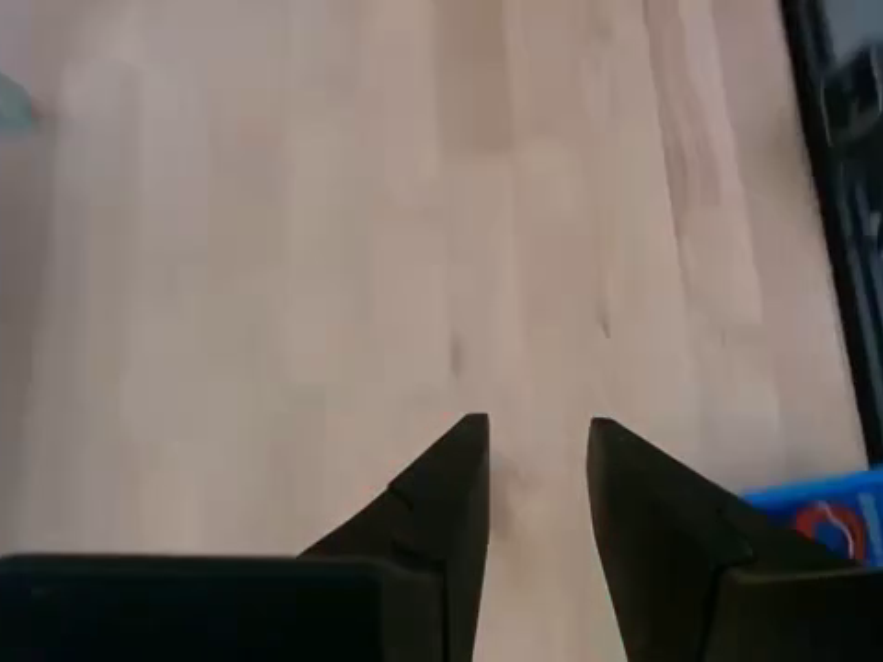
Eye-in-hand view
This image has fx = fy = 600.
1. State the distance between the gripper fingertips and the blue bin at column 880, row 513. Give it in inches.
About 12.7 inches
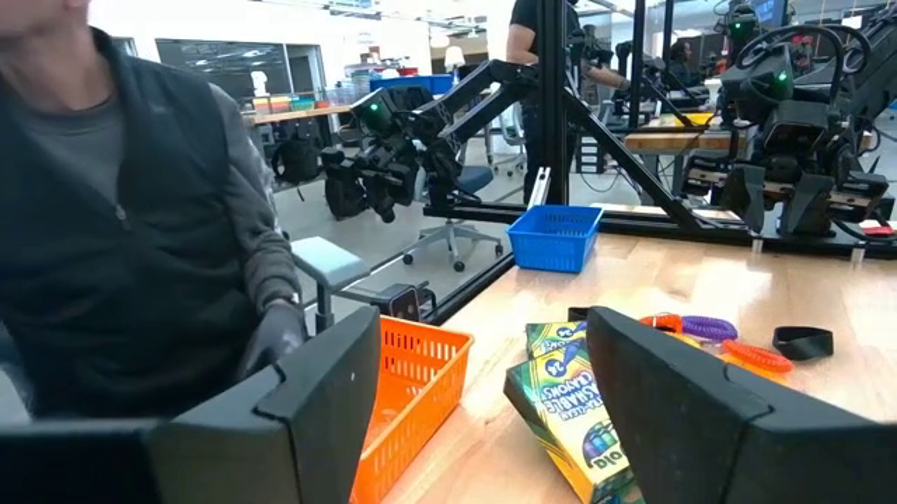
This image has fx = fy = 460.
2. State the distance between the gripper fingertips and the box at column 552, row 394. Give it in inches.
About 9.2 inches
